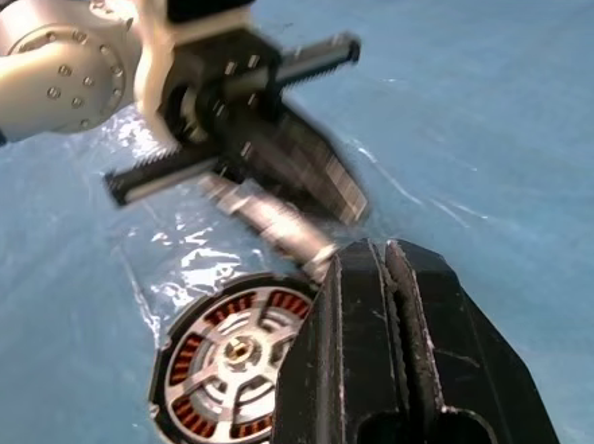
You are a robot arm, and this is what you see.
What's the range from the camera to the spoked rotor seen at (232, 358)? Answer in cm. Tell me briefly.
Roughly 24.5 cm from the viewpoint.
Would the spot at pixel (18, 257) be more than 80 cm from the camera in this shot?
No.
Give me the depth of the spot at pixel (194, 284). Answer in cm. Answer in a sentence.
Its depth is about 32.8 cm.
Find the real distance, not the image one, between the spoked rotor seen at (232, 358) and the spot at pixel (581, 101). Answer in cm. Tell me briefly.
Roughly 25.5 cm.
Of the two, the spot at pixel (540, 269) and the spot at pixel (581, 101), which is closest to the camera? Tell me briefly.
The spot at pixel (540, 269), it seems.
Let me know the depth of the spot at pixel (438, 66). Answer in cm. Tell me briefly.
Approximately 40.8 cm.
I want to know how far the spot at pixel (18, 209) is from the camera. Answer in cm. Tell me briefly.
49.5 cm, roughly.
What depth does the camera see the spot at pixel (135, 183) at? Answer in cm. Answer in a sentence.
It's about 20.5 cm away.
